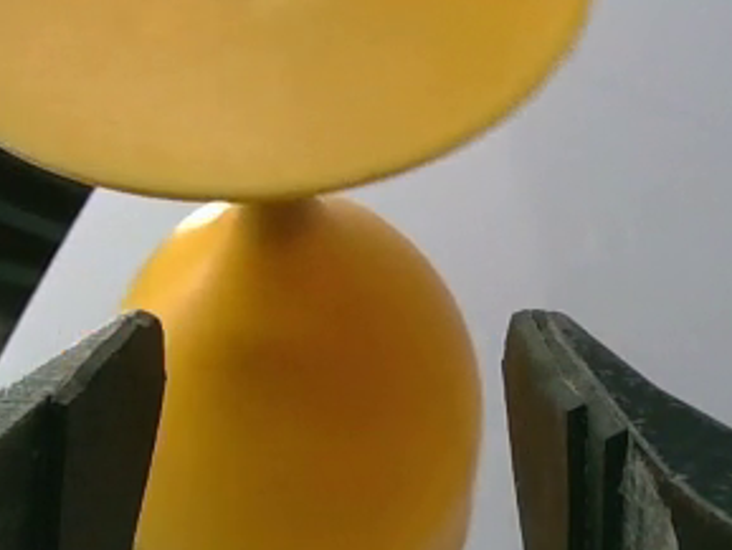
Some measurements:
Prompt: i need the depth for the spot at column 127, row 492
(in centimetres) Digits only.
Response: 13.0

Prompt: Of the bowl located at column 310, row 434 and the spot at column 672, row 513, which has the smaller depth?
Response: spot at column 672, row 513

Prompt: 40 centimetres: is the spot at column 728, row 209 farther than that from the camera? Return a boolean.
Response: True

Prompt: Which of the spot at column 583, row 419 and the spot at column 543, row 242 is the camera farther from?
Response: spot at column 543, row 242

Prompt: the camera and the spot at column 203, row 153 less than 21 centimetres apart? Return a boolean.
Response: True

